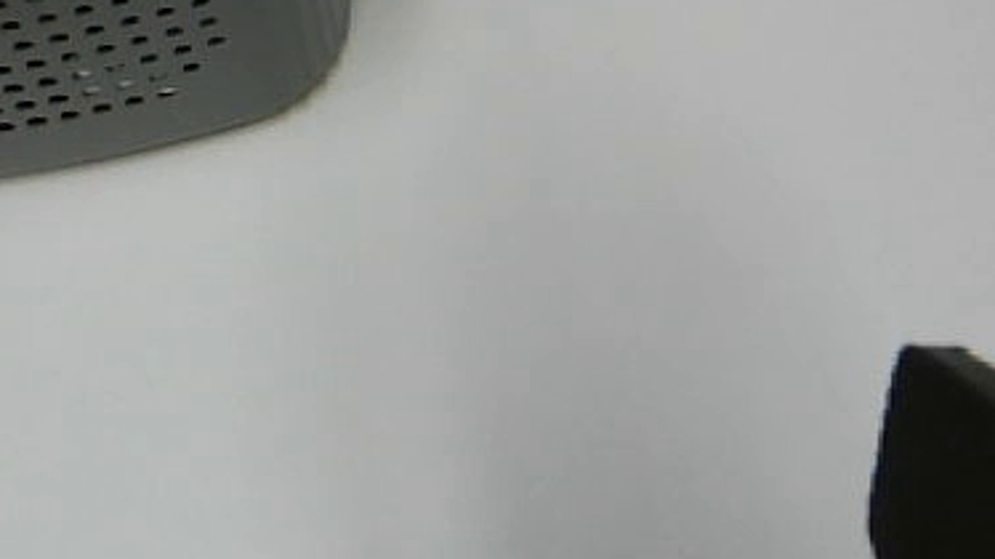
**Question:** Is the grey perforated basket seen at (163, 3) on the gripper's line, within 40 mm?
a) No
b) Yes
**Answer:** a

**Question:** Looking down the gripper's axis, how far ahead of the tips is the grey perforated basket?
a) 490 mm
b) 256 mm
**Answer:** b

